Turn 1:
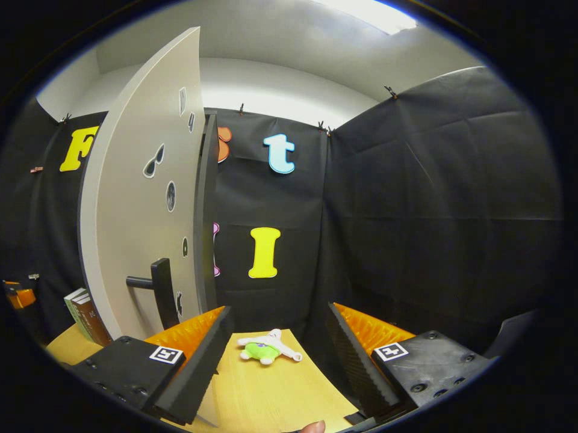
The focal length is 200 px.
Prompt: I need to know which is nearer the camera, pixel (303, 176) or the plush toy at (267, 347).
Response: plush toy at (267, 347)

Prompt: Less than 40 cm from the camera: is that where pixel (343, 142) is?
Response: No.

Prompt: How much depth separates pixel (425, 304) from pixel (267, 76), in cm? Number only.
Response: 59.0

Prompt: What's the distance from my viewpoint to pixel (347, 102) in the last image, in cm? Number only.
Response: 131.7

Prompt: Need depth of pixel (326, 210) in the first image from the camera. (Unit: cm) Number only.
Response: 106.4

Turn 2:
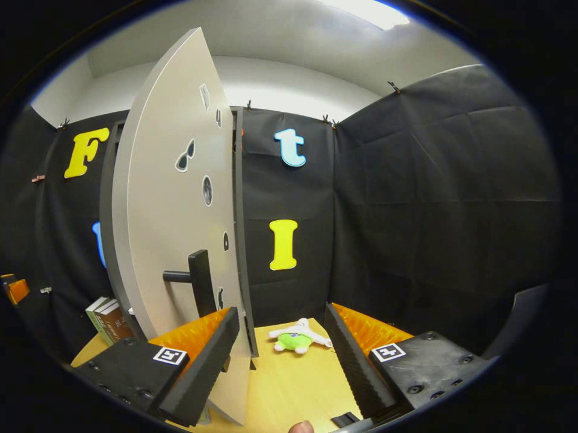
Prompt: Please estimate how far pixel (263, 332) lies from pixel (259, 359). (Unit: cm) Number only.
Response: 17.9

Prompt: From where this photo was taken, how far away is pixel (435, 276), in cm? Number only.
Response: 52.6

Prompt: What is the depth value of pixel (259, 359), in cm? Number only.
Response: 49.5

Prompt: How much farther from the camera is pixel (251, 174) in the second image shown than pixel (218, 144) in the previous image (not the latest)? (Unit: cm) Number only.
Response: 36.8

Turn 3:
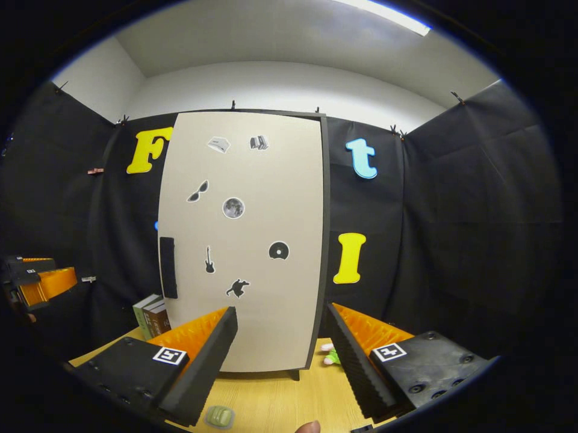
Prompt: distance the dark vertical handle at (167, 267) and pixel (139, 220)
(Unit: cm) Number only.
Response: 55.3

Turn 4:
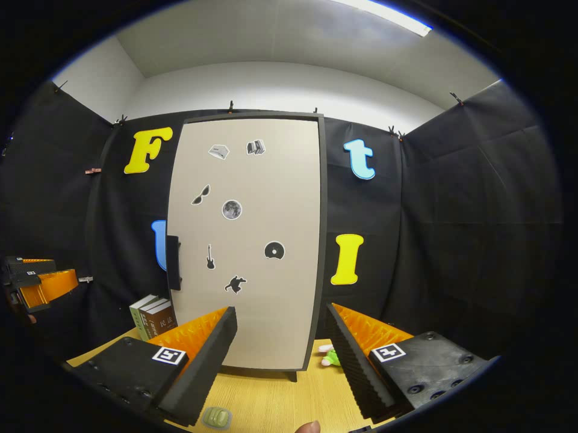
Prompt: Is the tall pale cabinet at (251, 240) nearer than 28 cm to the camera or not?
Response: No.

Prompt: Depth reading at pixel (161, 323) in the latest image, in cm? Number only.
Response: 41.3

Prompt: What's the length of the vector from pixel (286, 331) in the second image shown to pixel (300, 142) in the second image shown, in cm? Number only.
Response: 105.9

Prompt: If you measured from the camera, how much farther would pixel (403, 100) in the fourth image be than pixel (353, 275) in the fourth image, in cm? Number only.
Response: 18.4

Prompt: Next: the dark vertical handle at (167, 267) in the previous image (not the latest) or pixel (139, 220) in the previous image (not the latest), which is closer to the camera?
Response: dark vertical handle at (167, 267) in the previous image (not the latest)

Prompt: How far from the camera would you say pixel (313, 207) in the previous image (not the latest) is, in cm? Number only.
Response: 39.2

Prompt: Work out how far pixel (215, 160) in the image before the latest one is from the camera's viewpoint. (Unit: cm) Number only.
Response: 35.6

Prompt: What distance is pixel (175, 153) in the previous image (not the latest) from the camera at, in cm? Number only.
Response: 33.9

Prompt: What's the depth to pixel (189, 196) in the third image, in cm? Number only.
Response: 34.4

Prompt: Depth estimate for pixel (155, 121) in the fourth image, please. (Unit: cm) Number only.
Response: 70.2

